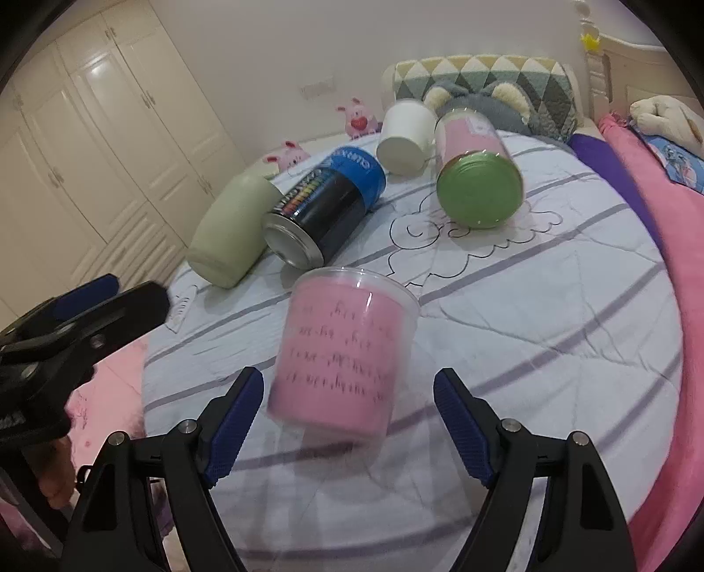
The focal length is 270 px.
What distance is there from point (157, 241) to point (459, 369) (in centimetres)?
192.5

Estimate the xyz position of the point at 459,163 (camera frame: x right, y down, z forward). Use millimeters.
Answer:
(72, -89, 149)

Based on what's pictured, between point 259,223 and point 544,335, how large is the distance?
0.248 m

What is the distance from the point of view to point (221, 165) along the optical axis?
5.501 ft

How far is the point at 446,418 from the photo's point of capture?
97 millimetres

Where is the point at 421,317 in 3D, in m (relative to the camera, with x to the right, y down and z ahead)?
(0.044, 0.009, 0.158)

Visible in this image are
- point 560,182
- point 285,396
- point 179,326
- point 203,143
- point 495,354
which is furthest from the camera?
point 203,143

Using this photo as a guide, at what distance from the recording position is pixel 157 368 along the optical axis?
0.730ft

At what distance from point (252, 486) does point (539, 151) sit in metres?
0.407

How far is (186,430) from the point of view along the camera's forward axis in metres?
0.068

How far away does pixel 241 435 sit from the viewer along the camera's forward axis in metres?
0.087

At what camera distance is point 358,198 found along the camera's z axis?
0.214 metres

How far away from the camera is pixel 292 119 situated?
1.320 metres

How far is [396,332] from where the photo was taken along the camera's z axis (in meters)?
0.115

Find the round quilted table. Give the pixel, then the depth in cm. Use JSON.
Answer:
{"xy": [550, 308], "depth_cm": 12.5}

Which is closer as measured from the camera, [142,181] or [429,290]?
[429,290]

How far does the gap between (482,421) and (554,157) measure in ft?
1.003

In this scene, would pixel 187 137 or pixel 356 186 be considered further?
pixel 187 137
